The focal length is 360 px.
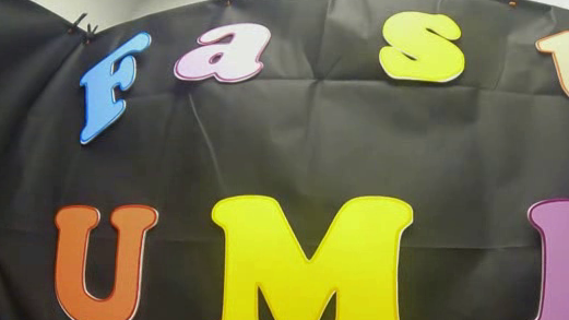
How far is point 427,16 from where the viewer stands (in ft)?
2.621

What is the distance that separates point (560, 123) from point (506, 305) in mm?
472

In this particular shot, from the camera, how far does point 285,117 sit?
713mm

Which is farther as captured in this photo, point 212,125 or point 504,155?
point 212,125

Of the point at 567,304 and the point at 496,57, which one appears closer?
the point at 567,304

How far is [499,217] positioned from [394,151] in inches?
9.32

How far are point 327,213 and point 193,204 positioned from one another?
25.9 centimetres

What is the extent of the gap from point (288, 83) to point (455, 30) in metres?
0.445

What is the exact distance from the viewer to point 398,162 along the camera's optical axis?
61.3 cm

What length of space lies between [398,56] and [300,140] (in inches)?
12.89

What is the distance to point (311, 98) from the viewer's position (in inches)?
28.77

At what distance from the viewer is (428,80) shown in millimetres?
706

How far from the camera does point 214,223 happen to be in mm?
630

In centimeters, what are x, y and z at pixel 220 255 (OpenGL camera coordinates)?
(-12.1, -18.5, -60.1)

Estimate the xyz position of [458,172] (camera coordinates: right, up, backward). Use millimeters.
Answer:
(311, -14, -579)

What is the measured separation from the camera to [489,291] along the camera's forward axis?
0.456 m

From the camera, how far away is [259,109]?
28.76 inches

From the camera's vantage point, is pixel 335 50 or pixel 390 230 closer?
pixel 390 230

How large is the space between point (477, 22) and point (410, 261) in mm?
741

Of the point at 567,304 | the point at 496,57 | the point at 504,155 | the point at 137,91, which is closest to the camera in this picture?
the point at 567,304

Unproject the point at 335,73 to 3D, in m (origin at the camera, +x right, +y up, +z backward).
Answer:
(0.102, 0.221, -0.758)

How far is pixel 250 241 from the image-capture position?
59.5cm

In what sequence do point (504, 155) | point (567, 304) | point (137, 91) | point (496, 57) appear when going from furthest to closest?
point (137, 91), point (496, 57), point (504, 155), point (567, 304)
